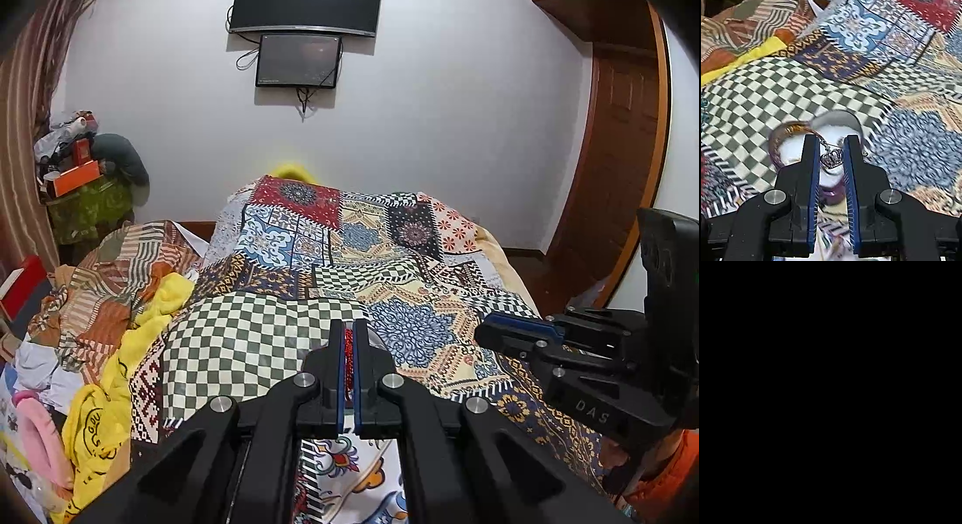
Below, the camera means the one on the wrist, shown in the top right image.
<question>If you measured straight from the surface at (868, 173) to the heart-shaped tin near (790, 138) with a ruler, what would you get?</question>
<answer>Best guess: 216 mm.</answer>
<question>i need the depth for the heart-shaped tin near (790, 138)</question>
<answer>305 mm, roughly.</answer>
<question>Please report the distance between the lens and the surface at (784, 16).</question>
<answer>Its depth is about 989 mm.</answer>
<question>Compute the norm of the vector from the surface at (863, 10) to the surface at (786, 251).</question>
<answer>roughly 564 mm</answer>
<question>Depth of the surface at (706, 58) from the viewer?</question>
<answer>Approximately 784 mm.</answer>
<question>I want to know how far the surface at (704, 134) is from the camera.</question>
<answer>Somewhere near 322 mm.</answer>
